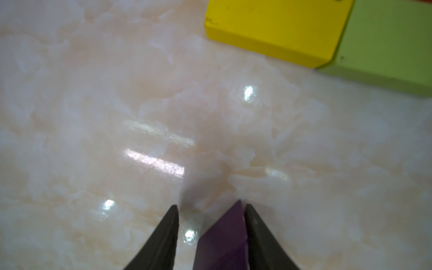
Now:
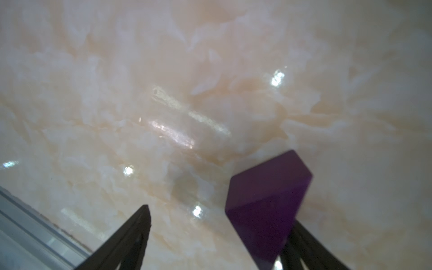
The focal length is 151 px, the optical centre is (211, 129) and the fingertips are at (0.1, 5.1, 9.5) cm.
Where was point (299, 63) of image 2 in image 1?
[233, 127]
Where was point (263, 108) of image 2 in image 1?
[211, 166]
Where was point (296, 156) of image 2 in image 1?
[241, 208]
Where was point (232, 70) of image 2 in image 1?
[178, 137]
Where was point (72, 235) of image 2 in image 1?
out of view
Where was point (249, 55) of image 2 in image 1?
[191, 124]
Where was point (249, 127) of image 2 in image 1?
[202, 184]
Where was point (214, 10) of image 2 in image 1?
[155, 88]
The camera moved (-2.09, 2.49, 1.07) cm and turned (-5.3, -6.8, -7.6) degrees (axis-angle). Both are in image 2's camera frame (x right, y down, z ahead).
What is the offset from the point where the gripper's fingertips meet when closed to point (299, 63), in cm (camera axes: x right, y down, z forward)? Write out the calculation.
Match in image 1: (233, 127)
Lens distortion: small
Without the rotation = (233, 127) rotated by (5.3, 6.8, 7.6) degrees = (253, 117)
Disparity in y = 117 - 63 = 54 px
Pixels from centre = 117 - 129 = -12 px
Depth = (focal length * move down - pixels from centre * move ahead) / disparity = (151 * 2.49 - (-12) * 1.07) / 54 = (375.99 - (-12.84)) / 54 = 388.83 / 54 = 7.2 cm
Right of the camera = (x - centre x) * depth / focal length = (299 - 211) * 7.2 / 151 = 4.2 cm
Down from the camera = (y - centre y) * depth / focal length = (63 - 129) * 7.2 / 151 = -3.1 cm
Offset = (right, down, depth) - fingertips = (4.2, -3.1, 7.2) - (0.1, 5.1, 9.5) = (4.1, -8.2, -2.3) cm
Would the fingertips close on that exact spot? no
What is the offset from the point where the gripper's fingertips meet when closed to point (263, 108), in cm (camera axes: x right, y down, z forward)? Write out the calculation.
Match in image 1: (211, 166)
Lens distortion: small, but non-square pixels can throw off triangulation
Estimated depth ~ 8.6 cm
Right of the camera = (x - centre x) * depth / focal length = (263 - 211) * 8.6 / 151 = 3.0 cm
Down from the camera = (y - centre y) * depth / focal length = (108 - 129) * 8.6 / 151 = -1.2 cm
Offset = (right, down, depth) - fingertips = (3.0, -1.2, 8.6) - (0.1, 5.1, 9.5) = (2.9, -6.3, -0.9) cm
Would the fingertips close on that exact spot? no
